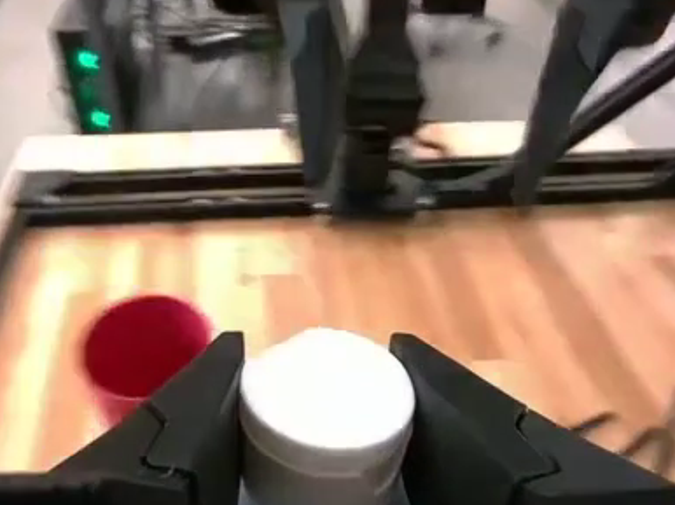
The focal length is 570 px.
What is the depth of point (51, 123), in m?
2.492
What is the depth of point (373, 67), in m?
0.502
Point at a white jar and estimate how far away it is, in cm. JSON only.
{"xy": [326, 390], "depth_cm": 8.6}
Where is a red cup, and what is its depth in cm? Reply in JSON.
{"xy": [151, 331], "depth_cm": 35.4}
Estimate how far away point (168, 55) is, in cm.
243.2
